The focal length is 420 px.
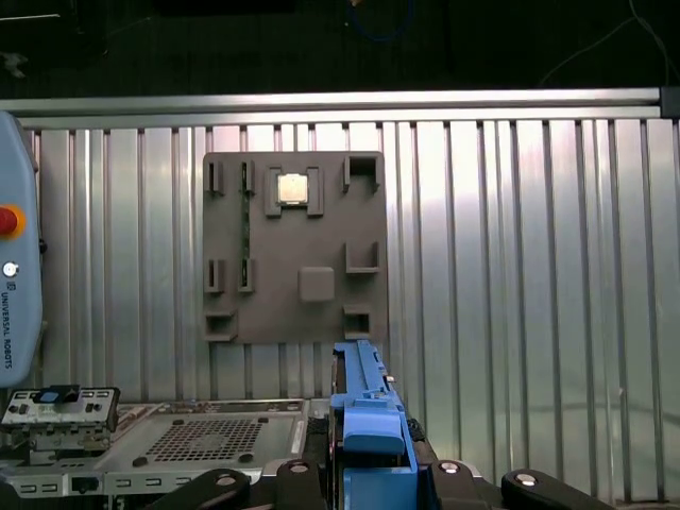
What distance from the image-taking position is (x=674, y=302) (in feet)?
1.617

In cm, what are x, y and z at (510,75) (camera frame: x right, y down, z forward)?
(53.9, -58.2, 131.7)

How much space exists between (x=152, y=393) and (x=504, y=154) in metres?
0.491

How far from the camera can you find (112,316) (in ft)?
1.560

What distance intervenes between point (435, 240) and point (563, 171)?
175 mm

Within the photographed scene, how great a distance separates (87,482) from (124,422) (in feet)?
0.351

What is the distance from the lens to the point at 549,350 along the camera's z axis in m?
0.487

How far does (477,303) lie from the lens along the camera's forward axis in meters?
0.486

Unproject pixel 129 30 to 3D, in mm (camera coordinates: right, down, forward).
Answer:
(-655, -713, 1290)

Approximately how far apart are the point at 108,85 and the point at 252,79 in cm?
44.6

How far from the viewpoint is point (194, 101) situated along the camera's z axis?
0.483 metres

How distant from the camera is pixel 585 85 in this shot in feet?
4.345

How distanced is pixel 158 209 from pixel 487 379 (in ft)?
1.398

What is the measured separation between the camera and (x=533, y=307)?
0.488 meters

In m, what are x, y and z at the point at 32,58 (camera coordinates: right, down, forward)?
(-0.951, -0.621, 1.283)

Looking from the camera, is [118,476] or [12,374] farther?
[12,374]

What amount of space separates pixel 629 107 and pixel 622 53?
43.92 inches

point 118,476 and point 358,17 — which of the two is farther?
point 358,17

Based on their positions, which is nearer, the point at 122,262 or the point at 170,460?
the point at 170,460

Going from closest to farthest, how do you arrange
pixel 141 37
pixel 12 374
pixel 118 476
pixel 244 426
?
pixel 118 476, pixel 244 426, pixel 12 374, pixel 141 37

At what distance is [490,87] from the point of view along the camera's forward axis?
131.4 centimetres

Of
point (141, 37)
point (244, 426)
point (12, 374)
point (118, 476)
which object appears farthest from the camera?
point (141, 37)

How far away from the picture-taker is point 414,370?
0.482m
